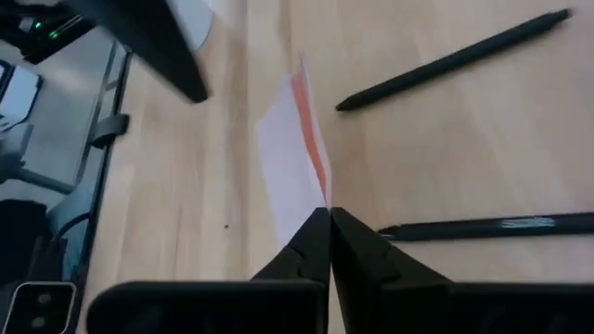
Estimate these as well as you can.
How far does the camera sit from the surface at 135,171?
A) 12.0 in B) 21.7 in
A

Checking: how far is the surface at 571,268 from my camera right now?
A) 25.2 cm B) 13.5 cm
B

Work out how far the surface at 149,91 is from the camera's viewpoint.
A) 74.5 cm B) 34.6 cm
B

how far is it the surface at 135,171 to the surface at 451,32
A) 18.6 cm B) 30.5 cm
B

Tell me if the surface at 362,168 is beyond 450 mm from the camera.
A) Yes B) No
B

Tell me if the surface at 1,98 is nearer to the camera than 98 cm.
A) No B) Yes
A

